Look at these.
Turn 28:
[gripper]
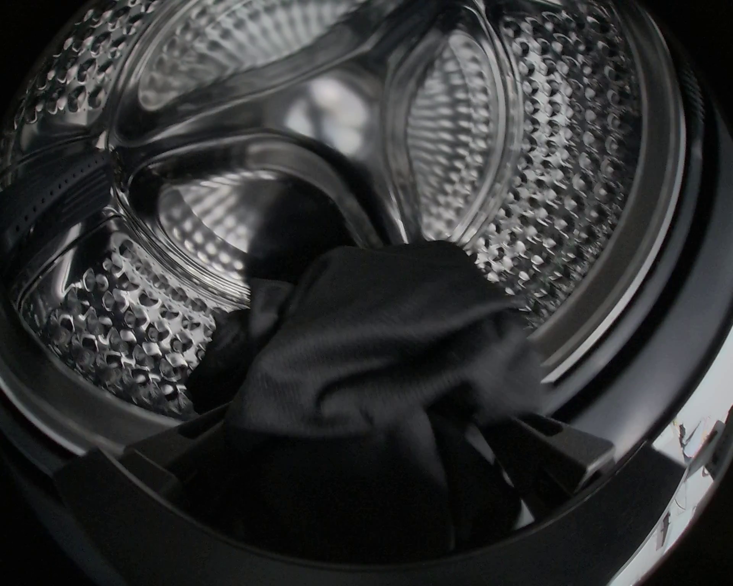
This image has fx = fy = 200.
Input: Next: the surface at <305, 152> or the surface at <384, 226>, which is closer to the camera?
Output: the surface at <305, 152>
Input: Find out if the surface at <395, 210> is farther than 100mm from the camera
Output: yes
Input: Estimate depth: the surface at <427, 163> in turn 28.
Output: 200mm
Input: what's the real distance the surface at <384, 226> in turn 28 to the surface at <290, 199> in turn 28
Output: 108mm
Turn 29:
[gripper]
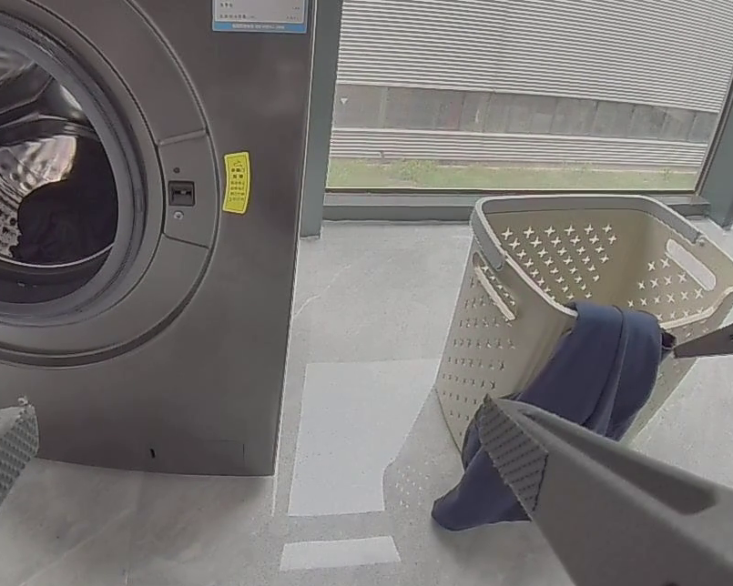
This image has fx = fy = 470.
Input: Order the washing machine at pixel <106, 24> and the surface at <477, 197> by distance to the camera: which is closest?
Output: the washing machine at pixel <106, 24>
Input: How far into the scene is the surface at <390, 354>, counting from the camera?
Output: 919mm
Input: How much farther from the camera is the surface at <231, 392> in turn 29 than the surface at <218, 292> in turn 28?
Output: 305mm
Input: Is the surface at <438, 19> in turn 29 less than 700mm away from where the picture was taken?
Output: no
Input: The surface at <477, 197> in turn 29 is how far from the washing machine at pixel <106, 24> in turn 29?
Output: 1212mm
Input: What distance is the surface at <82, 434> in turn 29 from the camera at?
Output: 554mm
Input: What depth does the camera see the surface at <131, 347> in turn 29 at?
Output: 462mm
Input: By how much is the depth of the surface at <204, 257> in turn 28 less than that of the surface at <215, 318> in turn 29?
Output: 253mm
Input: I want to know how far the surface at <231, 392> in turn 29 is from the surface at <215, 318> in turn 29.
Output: 118mm
